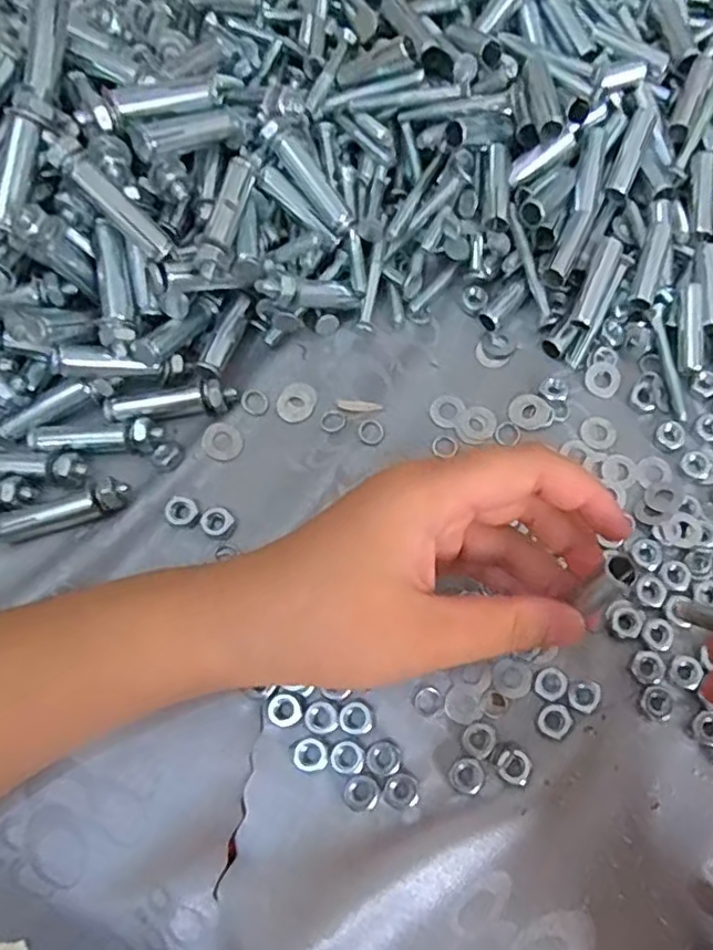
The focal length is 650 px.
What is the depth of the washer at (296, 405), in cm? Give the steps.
Opposite edges: (275, 402), (317, 402)
True span ≈ 1.9 cm
Span in pixels = 317 - 275 = 42 px
Depth = focal length × true span / span in pixels = 650 × 1.9 / 42 = 29.4 cm
